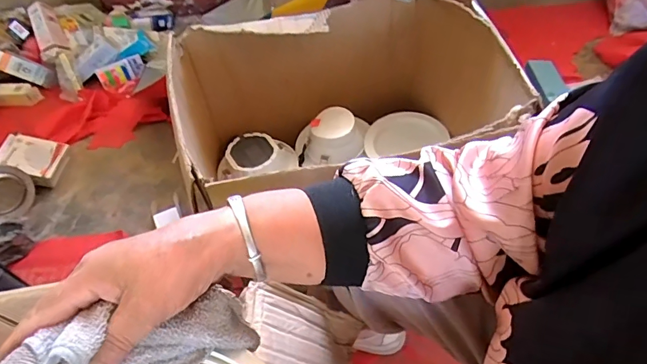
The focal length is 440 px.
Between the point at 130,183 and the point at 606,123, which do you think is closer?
the point at 606,123

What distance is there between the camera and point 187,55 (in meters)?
0.87

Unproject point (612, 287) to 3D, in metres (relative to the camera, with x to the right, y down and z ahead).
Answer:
(0.137, 0.050, 0.205)

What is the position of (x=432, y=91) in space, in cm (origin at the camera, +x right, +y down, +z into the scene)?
(25.8, -21.4, 103.8)

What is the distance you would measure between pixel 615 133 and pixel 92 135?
1.27m

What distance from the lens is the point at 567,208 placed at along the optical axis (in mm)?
214

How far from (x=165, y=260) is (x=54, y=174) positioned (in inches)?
40.81

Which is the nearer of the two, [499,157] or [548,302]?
[548,302]

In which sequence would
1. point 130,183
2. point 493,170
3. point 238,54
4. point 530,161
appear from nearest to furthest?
1. point 530,161
2. point 493,170
3. point 238,54
4. point 130,183

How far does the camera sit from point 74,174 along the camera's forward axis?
3.739 feet

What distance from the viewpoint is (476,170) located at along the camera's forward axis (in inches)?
12.54

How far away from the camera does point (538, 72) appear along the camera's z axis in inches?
44.89

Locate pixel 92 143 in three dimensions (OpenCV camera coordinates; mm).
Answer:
(-631, -105, 1217)

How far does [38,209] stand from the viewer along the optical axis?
108.2 cm

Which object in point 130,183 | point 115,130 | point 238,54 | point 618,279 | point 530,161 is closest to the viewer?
point 618,279

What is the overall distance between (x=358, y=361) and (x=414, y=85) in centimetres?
62.8

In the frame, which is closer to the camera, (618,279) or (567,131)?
(618,279)

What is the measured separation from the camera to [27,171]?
108.3 centimetres

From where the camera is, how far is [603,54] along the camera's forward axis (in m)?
1.26

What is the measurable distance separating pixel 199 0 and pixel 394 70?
97.3 cm

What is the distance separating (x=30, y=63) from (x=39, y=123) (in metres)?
0.24

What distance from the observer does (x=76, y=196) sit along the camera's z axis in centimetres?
108.9

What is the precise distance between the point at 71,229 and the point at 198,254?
3.030 ft
